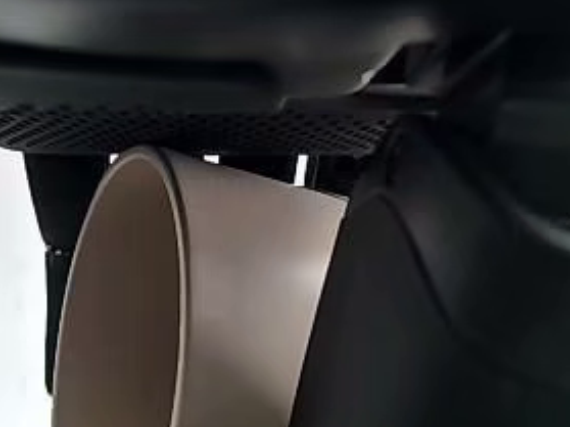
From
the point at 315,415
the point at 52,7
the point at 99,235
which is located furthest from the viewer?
the point at 99,235

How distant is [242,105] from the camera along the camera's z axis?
0.069m

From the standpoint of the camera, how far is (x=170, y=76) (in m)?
0.063

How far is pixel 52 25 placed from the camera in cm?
5.5

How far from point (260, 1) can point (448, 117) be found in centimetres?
2.5

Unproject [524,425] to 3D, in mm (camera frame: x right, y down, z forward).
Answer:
(23, 20, 60)

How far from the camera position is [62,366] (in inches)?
5.65

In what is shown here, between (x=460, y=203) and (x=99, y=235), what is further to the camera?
(x=99, y=235)

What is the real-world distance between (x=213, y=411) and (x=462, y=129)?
5.5cm

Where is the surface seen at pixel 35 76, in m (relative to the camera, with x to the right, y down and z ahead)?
(-0.026, -0.014, 0.063)

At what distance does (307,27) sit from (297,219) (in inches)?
2.10

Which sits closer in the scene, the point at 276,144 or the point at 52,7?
the point at 52,7

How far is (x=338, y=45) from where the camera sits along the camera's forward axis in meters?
0.060

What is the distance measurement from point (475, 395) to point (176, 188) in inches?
2.29

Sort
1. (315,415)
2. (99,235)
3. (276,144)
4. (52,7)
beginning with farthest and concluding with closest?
(99,235), (276,144), (315,415), (52,7)

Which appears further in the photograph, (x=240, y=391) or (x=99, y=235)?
(x=99, y=235)

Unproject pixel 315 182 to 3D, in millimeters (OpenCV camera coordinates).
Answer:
(6, -6, 121)

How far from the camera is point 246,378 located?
0.094m

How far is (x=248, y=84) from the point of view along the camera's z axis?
0.212ft

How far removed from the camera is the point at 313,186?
12.0cm

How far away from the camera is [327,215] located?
0.110 m

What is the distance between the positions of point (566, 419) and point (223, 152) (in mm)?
71
